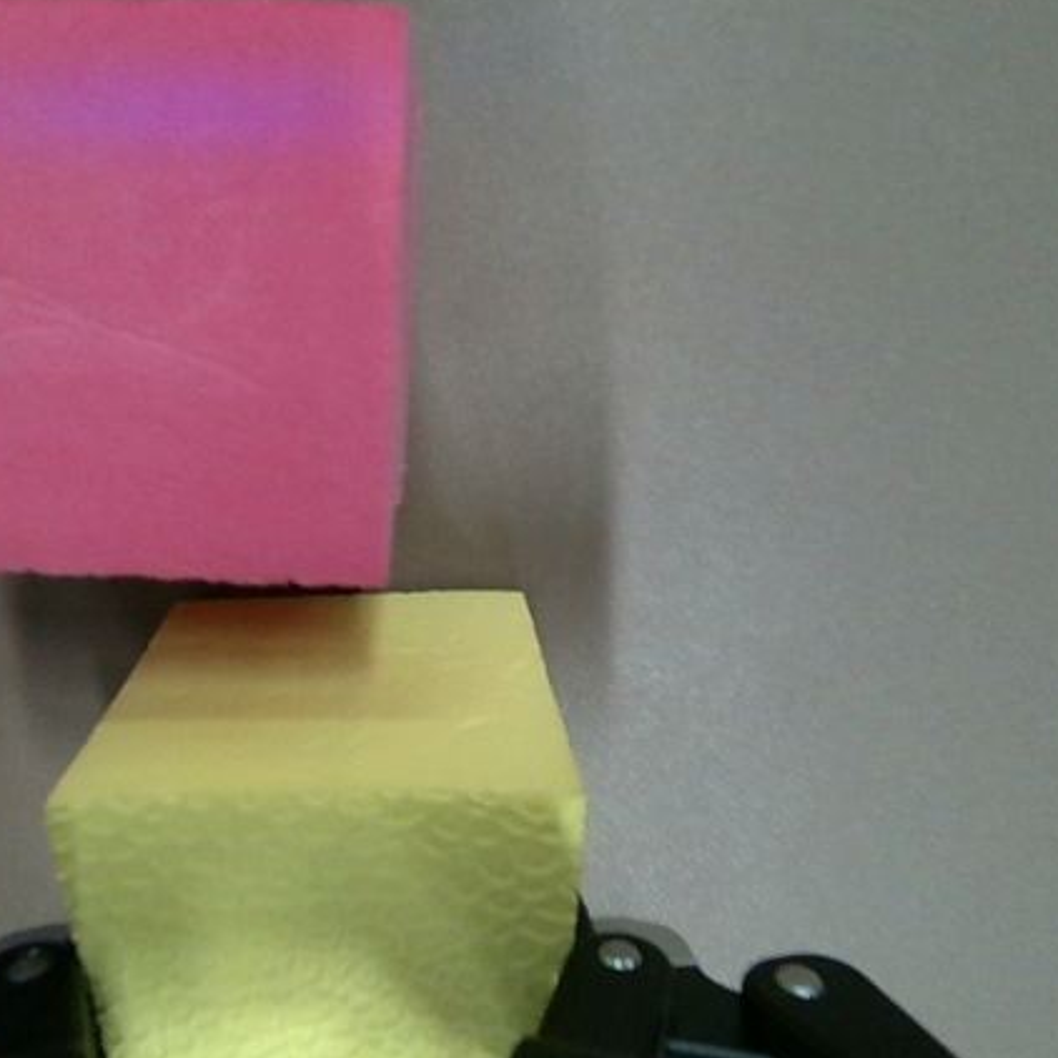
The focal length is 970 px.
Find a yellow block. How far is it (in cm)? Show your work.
Location: (317, 818)
Edges: (53, 848), (580, 848)
Apparent size = 580 − 53 = 527 px
Real size ≈ 5.8 cm
Distance = focal length × real size / apparent size = 970 × 5.8 / 527 = 10.7 cm
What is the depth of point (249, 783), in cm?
10.5
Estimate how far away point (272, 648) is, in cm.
14.3
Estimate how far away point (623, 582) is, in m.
0.168
